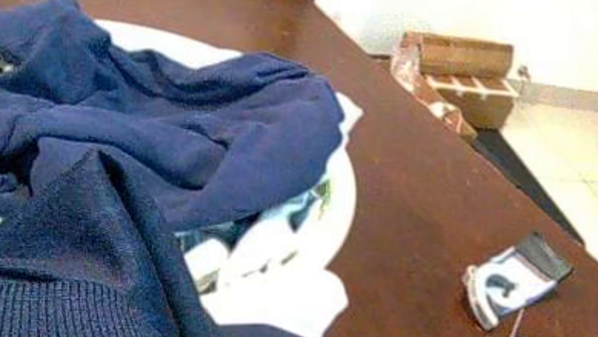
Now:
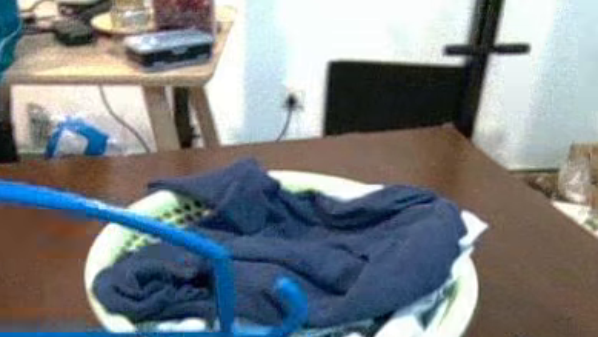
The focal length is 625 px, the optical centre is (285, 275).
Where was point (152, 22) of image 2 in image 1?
out of view
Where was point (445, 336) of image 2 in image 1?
[322, 245]
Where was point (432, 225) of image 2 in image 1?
[305, 107]
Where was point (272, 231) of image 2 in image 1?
[101, 100]
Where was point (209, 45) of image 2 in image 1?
out of view
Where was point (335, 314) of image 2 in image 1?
[190, 215]
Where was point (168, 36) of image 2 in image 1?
out of view
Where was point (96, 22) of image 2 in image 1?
out of view
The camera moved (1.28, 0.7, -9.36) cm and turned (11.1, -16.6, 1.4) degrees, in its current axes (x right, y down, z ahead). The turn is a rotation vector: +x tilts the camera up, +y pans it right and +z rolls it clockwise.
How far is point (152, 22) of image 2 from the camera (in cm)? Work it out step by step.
In image 1: out of view, so can't triangulate
Estimated depth ≈ 125.0 cm
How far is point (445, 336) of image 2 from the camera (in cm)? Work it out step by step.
In image 1: (322, 245)
Lens distortion: small
Without the rotation = (322, 245) rotated by (-11.1, 16.6, -1.4) degrees = (515, 366)
Disparity in x = 515 − 445 = 70 px
Pixels from centre = 515 − 285 = 230 px
Depth = (focal length × move right − pixels from centre × move ahead) / disparity = (625 × 1.28 − 230 × (-9.36)) / 70 = (800 − (-2152.8)) / 70 = 2952.8 / 70 = 42.2 cm
